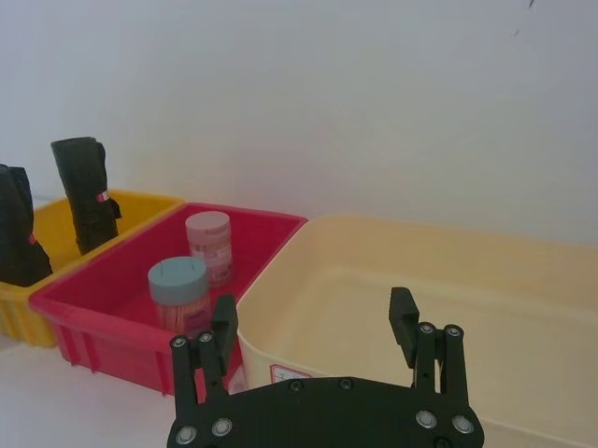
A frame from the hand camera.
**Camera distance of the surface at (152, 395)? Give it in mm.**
Roughly 305 mm from the viewpoint.

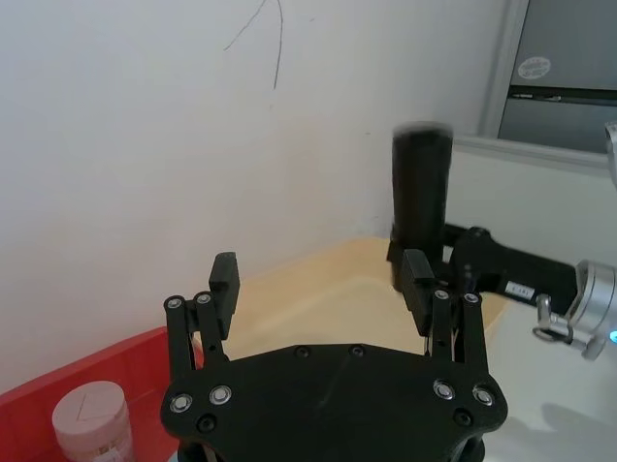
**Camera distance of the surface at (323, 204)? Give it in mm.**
Roughly 641 mm from the viewpoint.

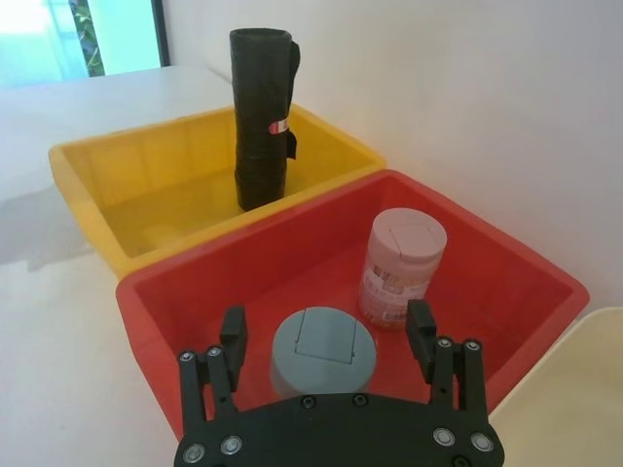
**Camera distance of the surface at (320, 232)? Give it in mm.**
Roughly 308 mm from the viewpoint.

